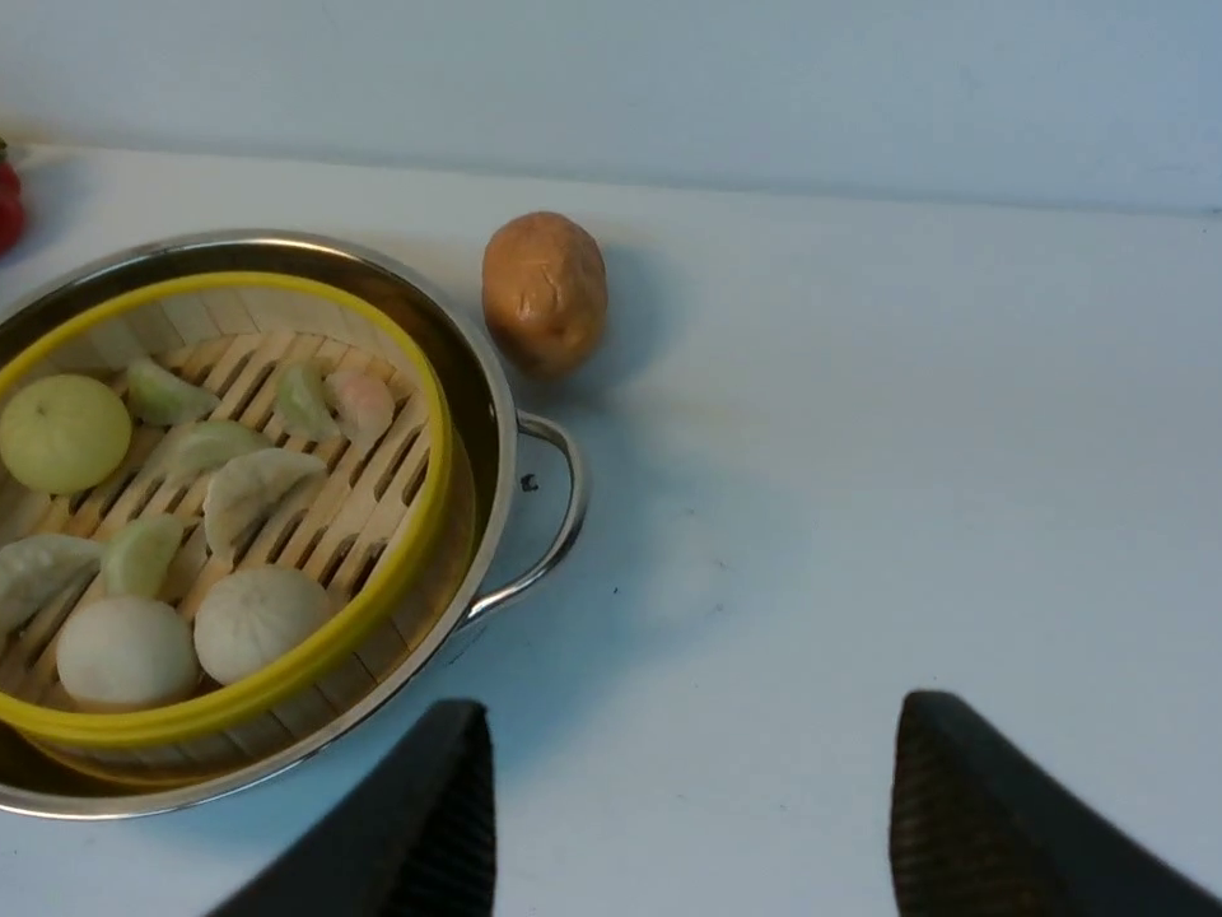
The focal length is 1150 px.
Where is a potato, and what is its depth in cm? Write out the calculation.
Location: (545, 263)
Opposite edges: (544, 212), (544, 380)
Apparent size = 380 − 212 = 168 px
Actual size ≈ 8.2 cm
Distance from the camera = focal length × actual size / apparent size = 1150 × 8.2 / 168 = 56.1 cm
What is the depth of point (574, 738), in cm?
48.6
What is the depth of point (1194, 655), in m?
0.490
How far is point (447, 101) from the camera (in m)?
0.627
